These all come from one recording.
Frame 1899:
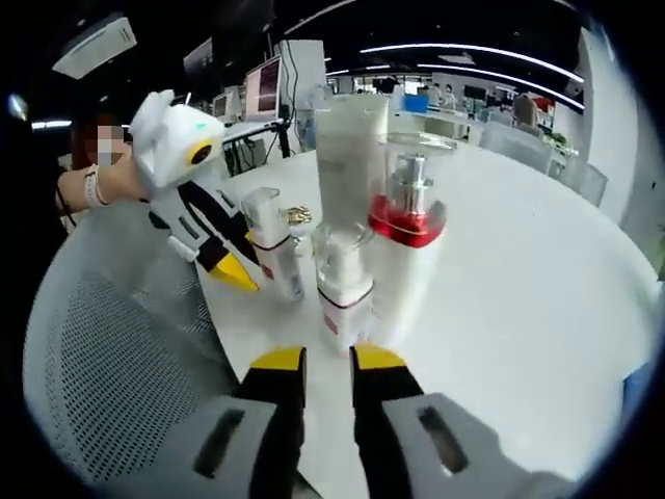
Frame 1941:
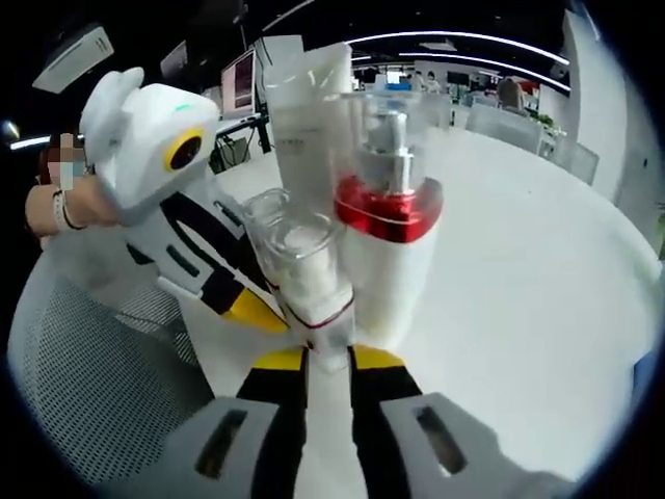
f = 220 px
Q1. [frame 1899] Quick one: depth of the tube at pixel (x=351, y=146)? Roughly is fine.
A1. 11 cm

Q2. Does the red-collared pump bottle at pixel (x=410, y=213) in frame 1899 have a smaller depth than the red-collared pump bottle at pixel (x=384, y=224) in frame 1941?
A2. no

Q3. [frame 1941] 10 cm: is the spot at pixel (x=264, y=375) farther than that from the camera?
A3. no

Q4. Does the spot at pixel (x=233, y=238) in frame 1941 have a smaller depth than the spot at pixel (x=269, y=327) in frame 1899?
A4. yes

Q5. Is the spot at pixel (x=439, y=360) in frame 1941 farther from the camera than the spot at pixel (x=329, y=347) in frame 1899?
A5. no

